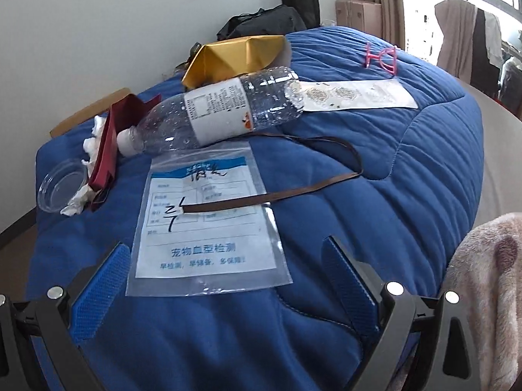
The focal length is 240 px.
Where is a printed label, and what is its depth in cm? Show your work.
Pixel: (207, 224)
Edges: (143, 224), (265, 212)
Size in pixels = sqrt((265 - 143)**2 + (224 - 212)**2) = 123 px
True size ~ 9.0 cm
Depth = focal length * true size / size in pixels = 240 * 9.0 / 123 = 17.6 cm
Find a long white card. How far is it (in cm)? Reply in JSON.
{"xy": [356, 93], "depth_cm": 27.0}
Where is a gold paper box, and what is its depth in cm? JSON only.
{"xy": [237, 59], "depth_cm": 22.8}
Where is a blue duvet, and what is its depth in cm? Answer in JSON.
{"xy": [402, 166], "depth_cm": 19.1}
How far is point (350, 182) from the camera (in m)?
0.182
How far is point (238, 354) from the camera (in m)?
0.101
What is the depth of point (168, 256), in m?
0.143
